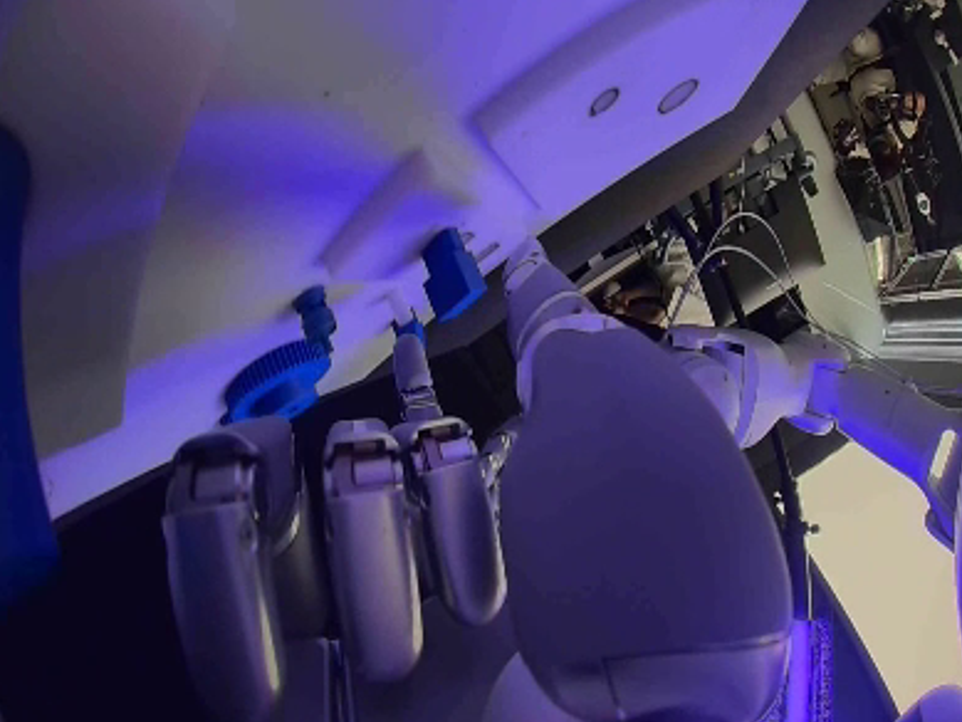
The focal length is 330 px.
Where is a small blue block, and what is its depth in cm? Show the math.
Location: (453, 283)
Endpoints: (426, 285), (474, 261)
Span in pixels = sqrt((474 - 426)^2 + (285 - 261)^2) = 54 px
Real span ≈ 2.2 cm
Depth = focal length * real span / span in pixels = 330 * 2.2 / 54 = 13.4 cm
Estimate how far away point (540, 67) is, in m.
0.080
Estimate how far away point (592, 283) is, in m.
1.587
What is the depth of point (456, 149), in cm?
9.7
